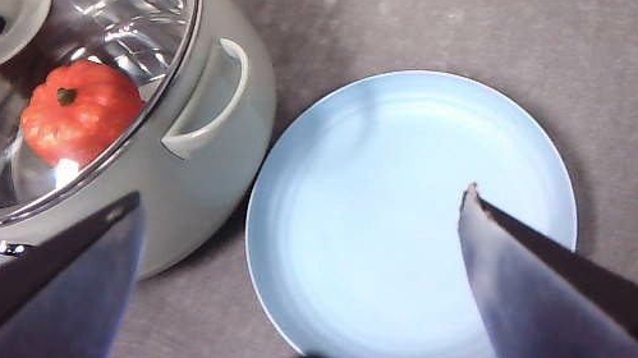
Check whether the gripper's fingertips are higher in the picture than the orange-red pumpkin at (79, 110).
No.
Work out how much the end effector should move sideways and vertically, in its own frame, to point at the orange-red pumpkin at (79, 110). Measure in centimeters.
Shift 14.4 cm to the left and 7.3 cm down.
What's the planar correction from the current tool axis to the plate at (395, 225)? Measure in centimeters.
Aligning the claw with the plate at (395, 225) in the gripper's own frame takes 6.0 cm to the right and 13.8 cm down.
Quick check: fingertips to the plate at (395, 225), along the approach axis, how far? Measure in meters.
Around 0.197 m to go.
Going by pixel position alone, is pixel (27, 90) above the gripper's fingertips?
Yes.
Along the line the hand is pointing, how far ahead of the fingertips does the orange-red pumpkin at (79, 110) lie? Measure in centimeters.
Around 23.1 cm to go.
